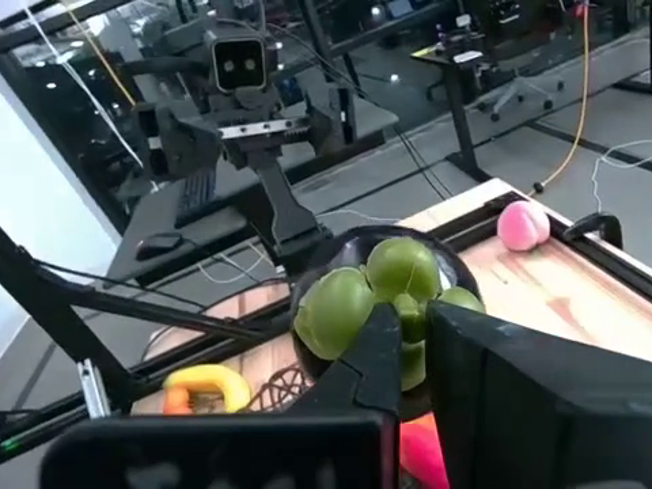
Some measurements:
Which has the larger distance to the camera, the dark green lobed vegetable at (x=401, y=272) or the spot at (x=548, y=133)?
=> The spot at (x=548, y=133) sits farther back.
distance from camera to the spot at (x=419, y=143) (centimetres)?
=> I'd estimate 358.4 centimetres.
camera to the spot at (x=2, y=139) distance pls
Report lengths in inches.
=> 120.9 inches, roughly.
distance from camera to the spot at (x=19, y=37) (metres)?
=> About 3.154 metres.
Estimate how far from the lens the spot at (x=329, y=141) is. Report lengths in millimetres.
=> That's 424 millimetres.
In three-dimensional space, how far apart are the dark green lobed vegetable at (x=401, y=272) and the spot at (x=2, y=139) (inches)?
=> That's roughly 146.1 inches.
